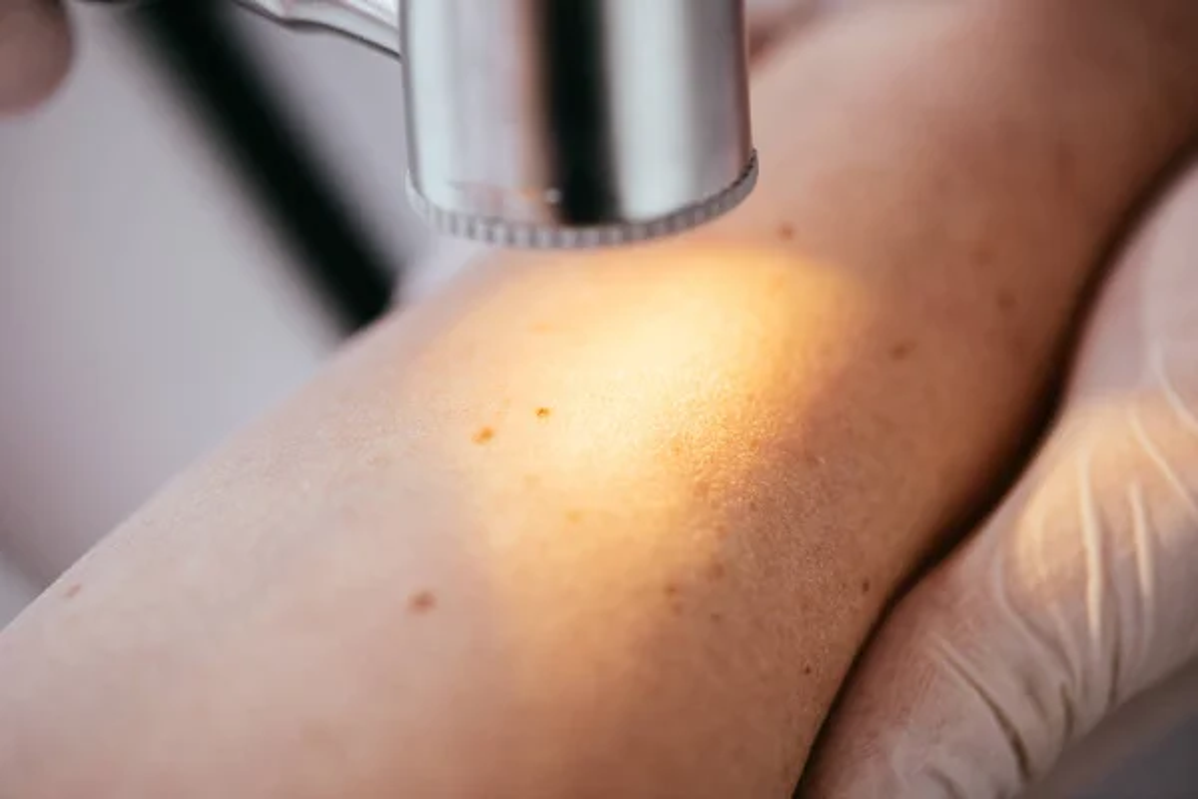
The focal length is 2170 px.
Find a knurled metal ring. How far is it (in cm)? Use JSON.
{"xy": [584, 232], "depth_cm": 20.6}
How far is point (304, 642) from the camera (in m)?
0.228
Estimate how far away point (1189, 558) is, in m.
0.264
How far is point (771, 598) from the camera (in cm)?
24.8
